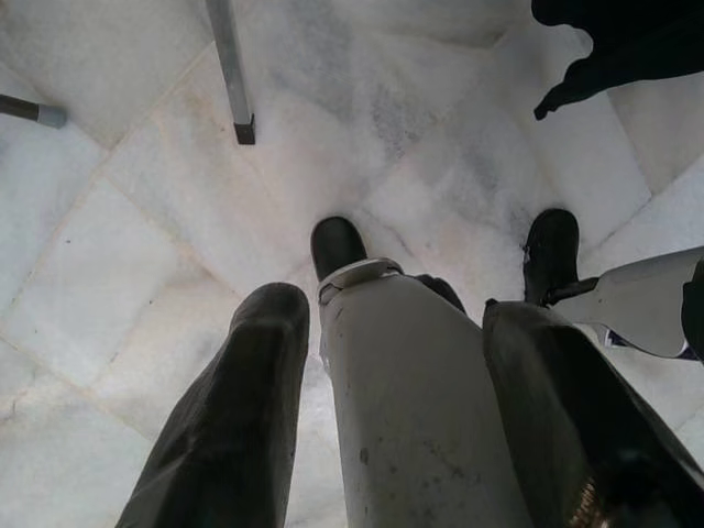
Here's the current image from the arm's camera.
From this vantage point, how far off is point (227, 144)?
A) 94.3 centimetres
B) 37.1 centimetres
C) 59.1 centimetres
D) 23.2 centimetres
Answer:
C) 59.1 centimetres
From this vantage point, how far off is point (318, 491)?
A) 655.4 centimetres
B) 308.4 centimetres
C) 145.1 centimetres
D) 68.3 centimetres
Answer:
D) 68.3 centimetres
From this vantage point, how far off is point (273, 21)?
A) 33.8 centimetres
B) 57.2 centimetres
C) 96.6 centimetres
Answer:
B) 57.2 centimetres
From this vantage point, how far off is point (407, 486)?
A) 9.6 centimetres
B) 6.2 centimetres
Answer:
A) 9.6 centimetres
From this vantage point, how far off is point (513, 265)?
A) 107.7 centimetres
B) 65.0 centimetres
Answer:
B) 65.0 centimetres
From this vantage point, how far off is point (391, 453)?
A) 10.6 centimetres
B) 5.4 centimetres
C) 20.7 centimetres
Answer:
A) 10.6 centimetres
